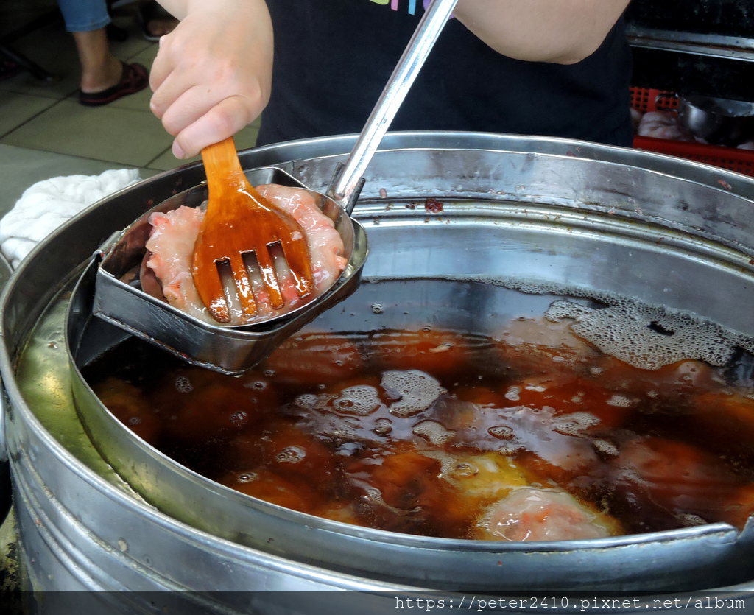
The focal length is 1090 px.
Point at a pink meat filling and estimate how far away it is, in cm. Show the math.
Location: (187, 231)
Edge pixels: (146, 266), (342, 246)
Size in pixels = √((342 - 146)² + (266 - 246)²) = 197 px
True size ≈ 13.7 cm
Depth = focal length × true size / size in pixels = 1090 × 13.7 / 197 = 75.8 cm
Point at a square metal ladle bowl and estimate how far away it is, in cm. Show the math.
Location: (197, 332)
Edge pixels: (93, 305), (360, 271)
Size in pixels = √((360 - 93)² + (305 - 271)²) = 269 px
True size ≈ 17.6 cm
Depth = focal length × true size / size in pixels = 1090 × 17.6 / 269 = 71.3 cm
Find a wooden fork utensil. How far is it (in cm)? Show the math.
Location: (243, 236)
Edge pixels: (219, 143), (256, 311)
Size in pixels = √((256 - 219)² + (311 - 143)²) = 172 px
True size ≈ 12.1 cm
Depth = focal length × true size / size in pixels = 1090 × 12.1 / 172 = 76.7 cm
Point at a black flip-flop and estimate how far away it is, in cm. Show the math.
Location: (121, 88)
Edge pixels: (82, 104), (148, 71)
Size in pixels = √((148 - 82)² + (104 - 71)²) = 74 px
True size ≈ 16.3 cm
Depth = focal length × true size / size in pixels = 1090 × 16.3 / 74 = 240.1 cm
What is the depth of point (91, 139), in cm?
216.5
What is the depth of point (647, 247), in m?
0.910
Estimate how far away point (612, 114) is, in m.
1.035
